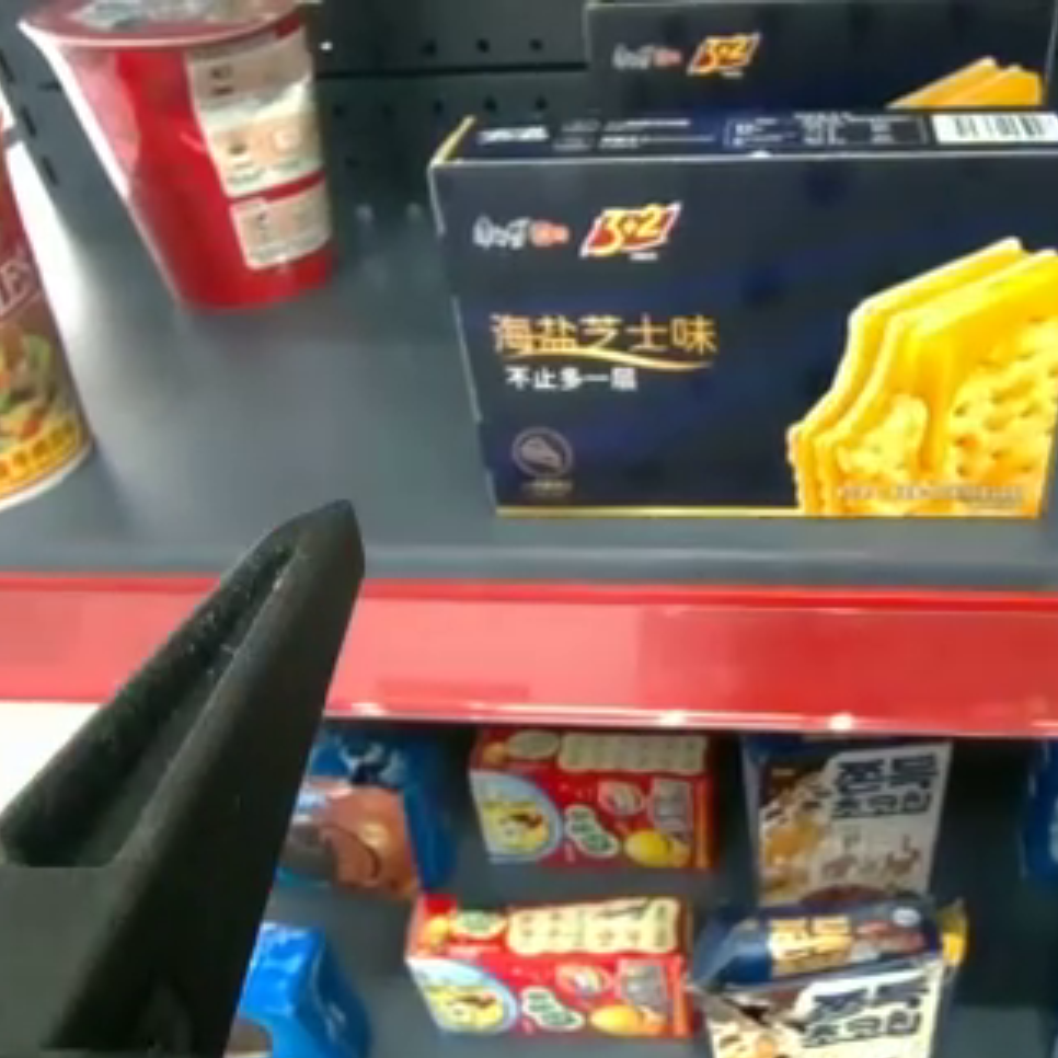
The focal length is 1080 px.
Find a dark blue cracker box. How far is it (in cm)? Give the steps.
Pixel: (688, 54)
Edge pixels: (589, 57), (1049, 57)
Apparent span = 1049 - 589 = 460 px
Physical span ~ 15.8 cm
Depth = focal length * physical span / apparent span = 1080 * 15.8 / 460 = 37.1 cm
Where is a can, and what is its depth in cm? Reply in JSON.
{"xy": [185, 70], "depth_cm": 37.7}
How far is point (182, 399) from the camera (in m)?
0.38
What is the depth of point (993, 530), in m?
0.30
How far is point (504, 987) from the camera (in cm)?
58.4
